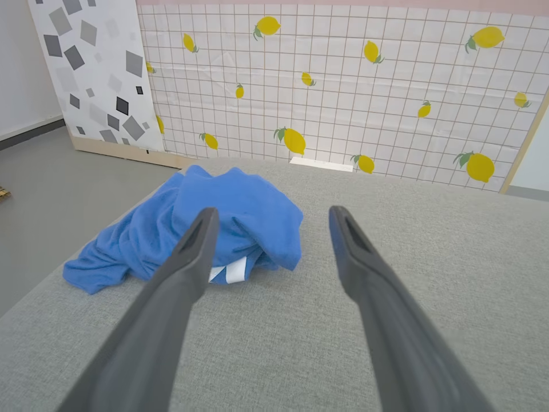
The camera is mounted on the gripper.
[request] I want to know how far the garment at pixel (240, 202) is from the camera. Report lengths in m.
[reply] Around 0.249 m.
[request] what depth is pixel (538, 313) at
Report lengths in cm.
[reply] Approximately 24.4 cm.
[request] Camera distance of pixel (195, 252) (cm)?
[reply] Depth: 8.5 cm.
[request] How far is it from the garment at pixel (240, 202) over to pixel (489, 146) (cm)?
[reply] I'd say 89.2 cm.
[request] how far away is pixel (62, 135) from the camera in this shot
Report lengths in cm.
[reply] Somewhere near 154.3 cm.
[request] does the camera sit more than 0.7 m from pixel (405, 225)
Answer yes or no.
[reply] no
